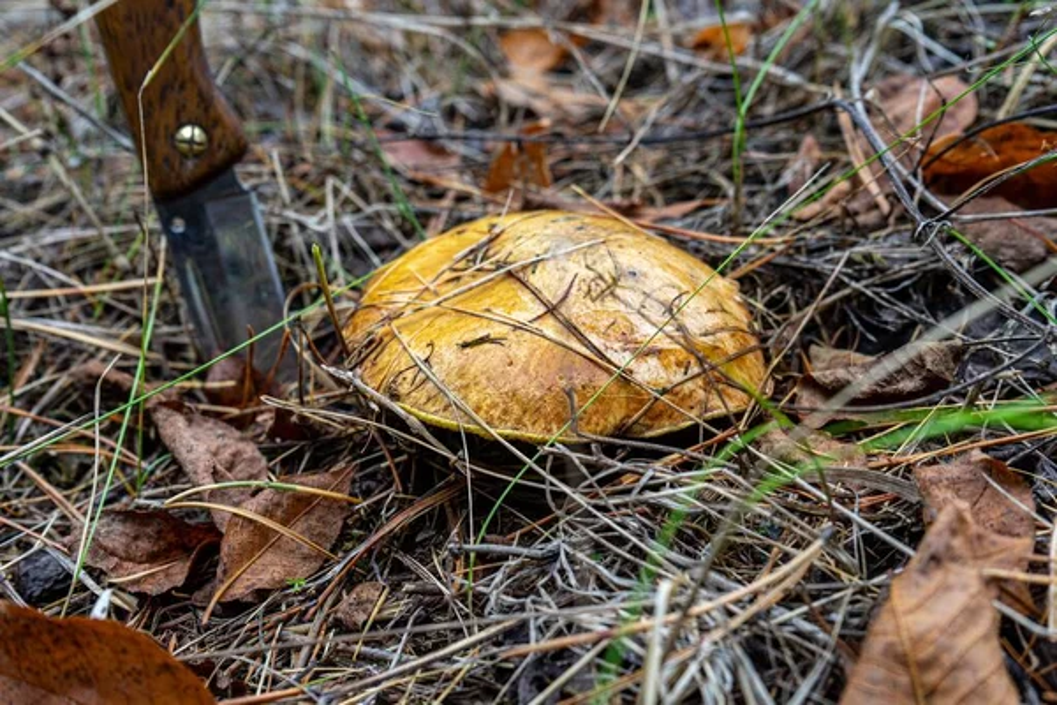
Checking the orange leaf at 531,50 against the fallen leaf at 196,443, the one with less depth is the fallen leaf.
From the yellow mushroom cap at 557,332 to the fallen leaf at 196,443 it is 9.4 cm.
The real-world length of the yellow mushroom cap at 557,332 comes to approximately 8.5 cm.
